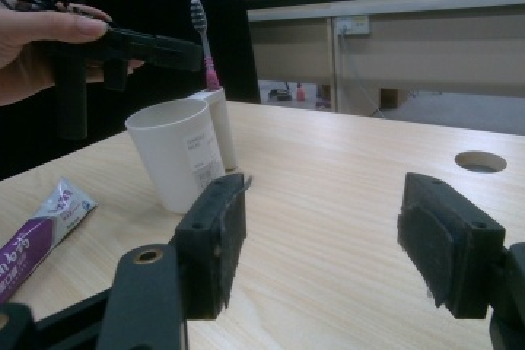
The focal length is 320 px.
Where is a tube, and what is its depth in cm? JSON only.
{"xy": [31, 234], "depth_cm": 27.0}
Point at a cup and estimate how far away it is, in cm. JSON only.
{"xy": [177, 153], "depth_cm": 28.1}
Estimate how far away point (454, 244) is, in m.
0.075
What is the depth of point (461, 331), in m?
0.185
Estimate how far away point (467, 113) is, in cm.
209.7
